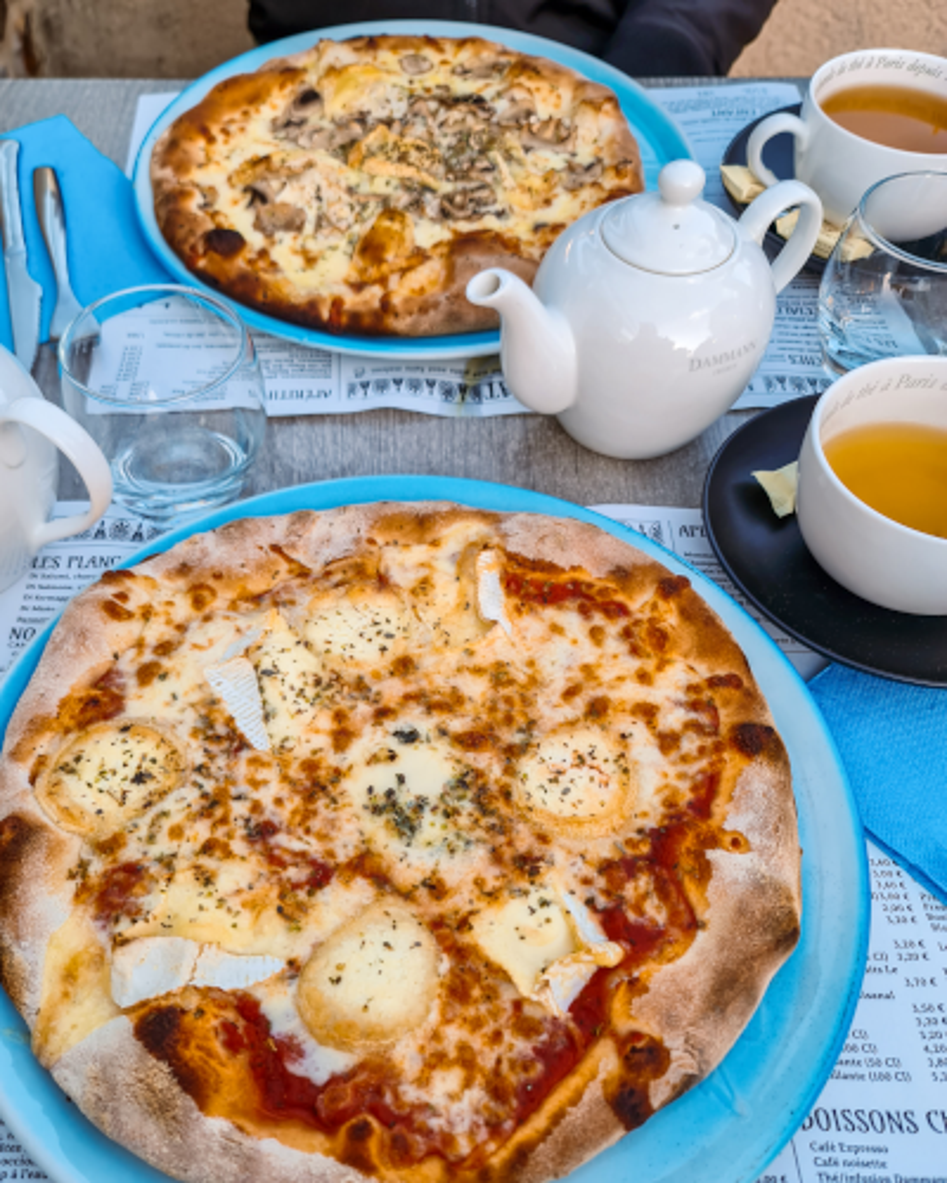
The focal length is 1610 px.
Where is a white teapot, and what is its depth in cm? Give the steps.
Location: (647, 313)
Opposite edges: (519, 398), (817, 199)
Size in the image = √((817 − 519)² + (398 − 199)²) = 358 px
True size ≈ 16.7 cm
Depth = focal length × true size ÷ size in the image = 1610 × 16.7 ÷ 358 = 75.1 cm
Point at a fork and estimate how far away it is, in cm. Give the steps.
Location: (60, 261)
Opposite edges: (41, 169), (81, 353)
Size in the image = √((81 − 41)² + (353 − 169)²) = 188 px
True size ≈ 10.4 cm
Depth = focal length × true size ÷ size in the image = 1610 × 10.4 ÷ 188 = 89.1 cm
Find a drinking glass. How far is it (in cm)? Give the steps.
Location: (166, 396)
Opposite edges: (124, 292), (209, 507)
Size in the image = √((209 − 124)² + (507 − 292)²) = 231 px
True size ≈ 11.4 cm
Depth = focal length × true size ÷ size in the image = 1610 × 11.4 ÷ 231 = 79.5 cm
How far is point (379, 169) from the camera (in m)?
0.913
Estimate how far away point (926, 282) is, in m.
0.798
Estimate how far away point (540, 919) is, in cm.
63.1
